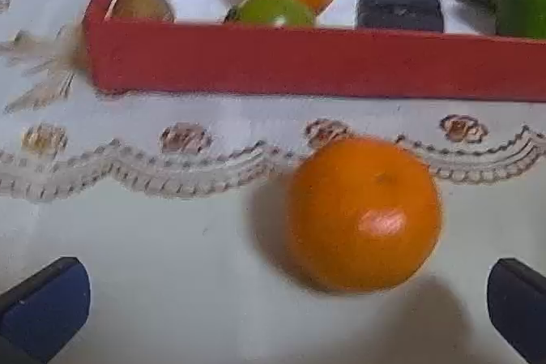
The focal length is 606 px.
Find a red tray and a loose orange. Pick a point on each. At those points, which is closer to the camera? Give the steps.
Red tray: pixel (419, 71), depth ~ 22.3 cm
Loose orange: pixel (366, 213), depth ~ 14.6 cm
Depths: 14.6 < 22.3
Closer: loose orange
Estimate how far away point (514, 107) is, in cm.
23.4
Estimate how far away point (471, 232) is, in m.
0.18
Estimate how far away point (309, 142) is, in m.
0.21
